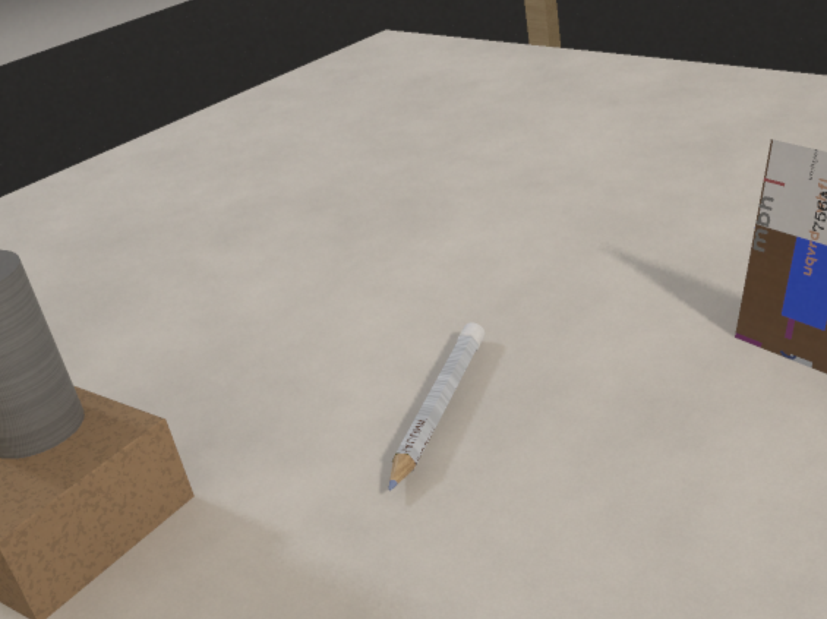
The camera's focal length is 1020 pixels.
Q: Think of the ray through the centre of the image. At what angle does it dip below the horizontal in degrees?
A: 30
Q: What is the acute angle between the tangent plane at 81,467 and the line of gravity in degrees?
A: 89
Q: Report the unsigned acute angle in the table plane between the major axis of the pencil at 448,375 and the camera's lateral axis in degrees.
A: 70
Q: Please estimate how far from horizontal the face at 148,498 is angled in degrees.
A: 90
